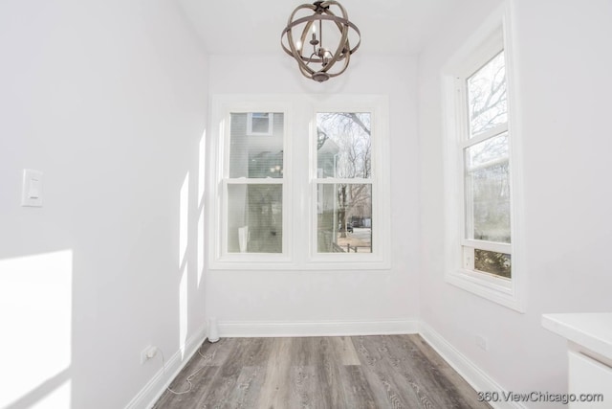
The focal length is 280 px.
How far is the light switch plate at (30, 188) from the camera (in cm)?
102.4
